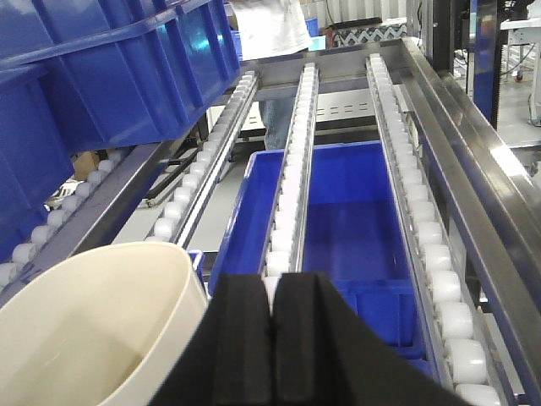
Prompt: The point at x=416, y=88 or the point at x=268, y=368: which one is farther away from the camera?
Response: the point at x=416, y=88

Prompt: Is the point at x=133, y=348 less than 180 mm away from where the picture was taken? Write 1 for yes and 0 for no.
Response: 0

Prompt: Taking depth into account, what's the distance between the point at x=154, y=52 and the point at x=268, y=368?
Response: about 598 mm

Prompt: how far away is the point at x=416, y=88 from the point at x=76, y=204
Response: about 618 mm

